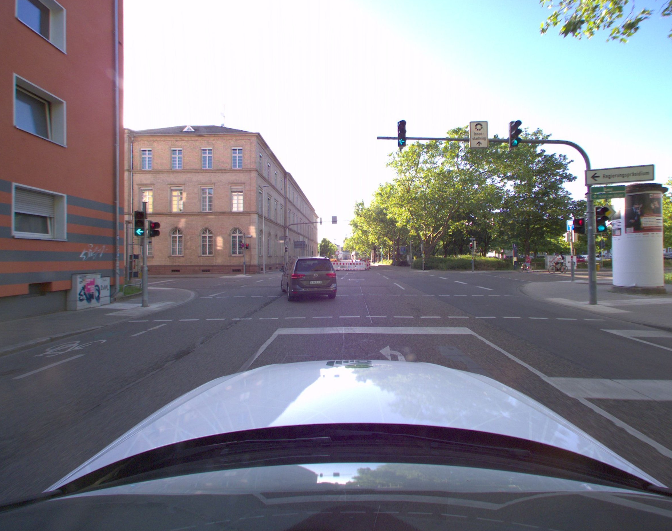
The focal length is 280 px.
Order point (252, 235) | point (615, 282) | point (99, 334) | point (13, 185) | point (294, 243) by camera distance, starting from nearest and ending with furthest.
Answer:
point (99, 334) < point (13, 185) < point (615, 282) < point (252, 235) < point (294, 243)

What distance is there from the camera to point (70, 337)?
244 inches

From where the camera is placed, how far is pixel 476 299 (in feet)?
32.5

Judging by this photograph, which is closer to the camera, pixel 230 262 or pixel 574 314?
pixel 574 314

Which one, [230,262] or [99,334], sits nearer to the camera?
[99,334]

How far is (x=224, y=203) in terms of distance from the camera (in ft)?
89.2

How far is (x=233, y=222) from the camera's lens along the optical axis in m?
27.2

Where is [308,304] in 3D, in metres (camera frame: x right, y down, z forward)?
(-0.92, 1.26, 9.36)

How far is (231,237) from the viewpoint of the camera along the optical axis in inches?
1082

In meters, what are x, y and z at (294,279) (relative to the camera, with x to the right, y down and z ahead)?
(-1.38, 0.44, 9.35)

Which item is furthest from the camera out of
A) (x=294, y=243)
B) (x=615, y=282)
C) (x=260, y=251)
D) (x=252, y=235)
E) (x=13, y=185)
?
(x=294, y=243)

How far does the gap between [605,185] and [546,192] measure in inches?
975

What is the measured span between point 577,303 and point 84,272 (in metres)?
16.0

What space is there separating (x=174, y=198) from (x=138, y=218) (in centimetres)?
2178

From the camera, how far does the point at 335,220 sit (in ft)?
99.6

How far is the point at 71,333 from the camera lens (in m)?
6.29

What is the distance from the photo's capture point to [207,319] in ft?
24.5

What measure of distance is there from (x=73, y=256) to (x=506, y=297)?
14691 millimetres

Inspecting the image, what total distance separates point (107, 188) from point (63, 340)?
626 cm

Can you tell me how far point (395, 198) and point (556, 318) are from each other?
85.2 feet

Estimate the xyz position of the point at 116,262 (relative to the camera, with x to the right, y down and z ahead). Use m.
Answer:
(-7.82, -0.12, 10.16)

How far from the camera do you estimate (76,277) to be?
8729 mm

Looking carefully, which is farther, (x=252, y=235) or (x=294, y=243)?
(x=294, y=243)
